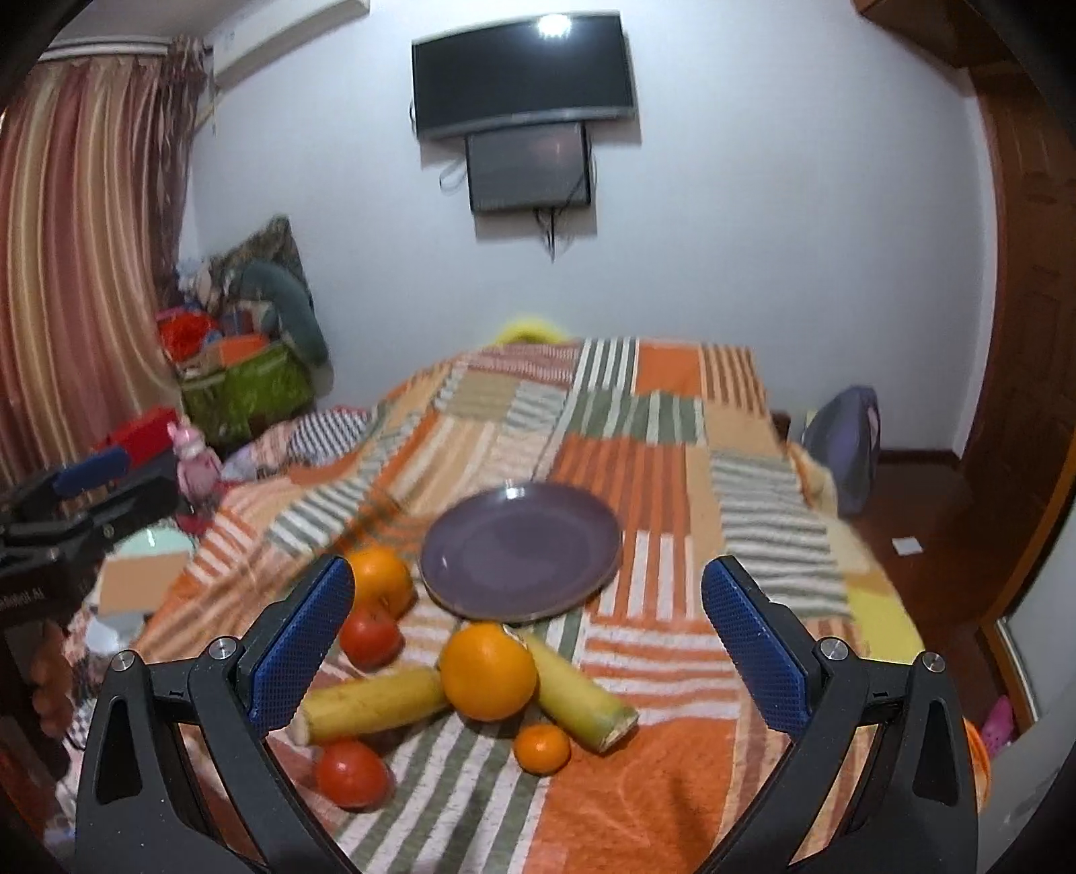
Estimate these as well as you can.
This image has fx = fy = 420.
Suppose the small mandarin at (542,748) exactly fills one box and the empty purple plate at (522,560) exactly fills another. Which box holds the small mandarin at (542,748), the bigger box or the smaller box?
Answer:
the smaller box
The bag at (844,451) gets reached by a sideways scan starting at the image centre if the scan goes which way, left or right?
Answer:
right
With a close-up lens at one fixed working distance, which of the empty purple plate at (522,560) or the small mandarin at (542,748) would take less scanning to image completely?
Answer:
the small mandarin
